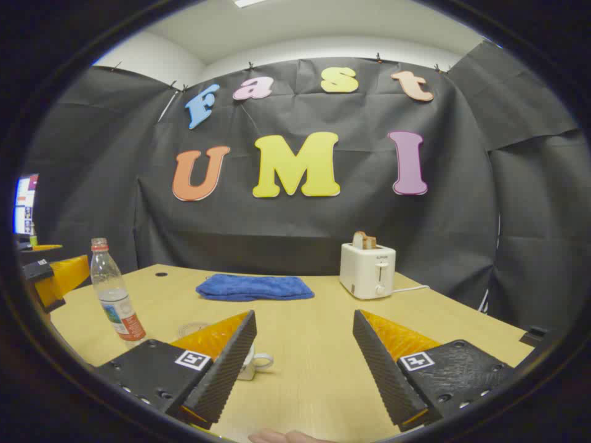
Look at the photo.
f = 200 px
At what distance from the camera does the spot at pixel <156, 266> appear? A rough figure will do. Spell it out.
seventy-six centimetres

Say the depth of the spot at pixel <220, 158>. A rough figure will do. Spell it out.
eighty-six centimetres

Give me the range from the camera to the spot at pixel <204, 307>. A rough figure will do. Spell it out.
forty-four centimetres

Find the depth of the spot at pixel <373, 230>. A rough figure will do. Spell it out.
seventy-three centimetres

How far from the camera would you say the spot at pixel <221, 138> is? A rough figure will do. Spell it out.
eighty-eight centimetres

